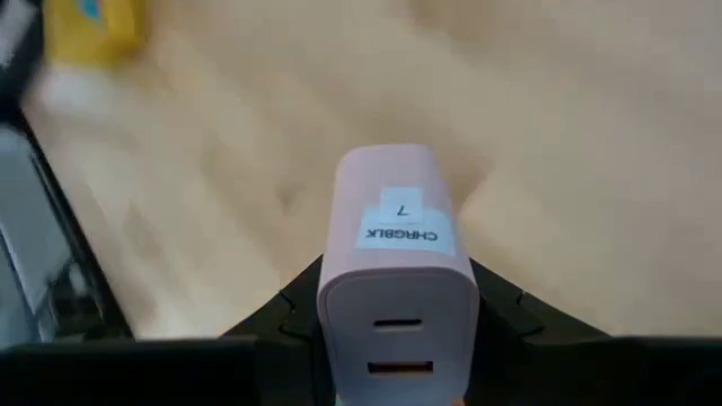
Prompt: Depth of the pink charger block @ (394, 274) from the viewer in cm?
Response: 6.2 cm, roughly.

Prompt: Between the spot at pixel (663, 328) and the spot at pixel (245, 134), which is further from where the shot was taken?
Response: The more distant is the spot at pixel (245, 134).

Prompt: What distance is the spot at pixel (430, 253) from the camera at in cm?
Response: About 6.4 cm.

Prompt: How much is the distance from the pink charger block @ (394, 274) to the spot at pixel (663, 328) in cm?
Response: approx 22.1 cm

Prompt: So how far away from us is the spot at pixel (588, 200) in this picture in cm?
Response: The depth is 22.7 cm.

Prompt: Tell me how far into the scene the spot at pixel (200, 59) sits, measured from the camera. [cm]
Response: About 42.1 cm from the camera.

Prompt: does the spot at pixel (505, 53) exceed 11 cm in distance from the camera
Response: yes

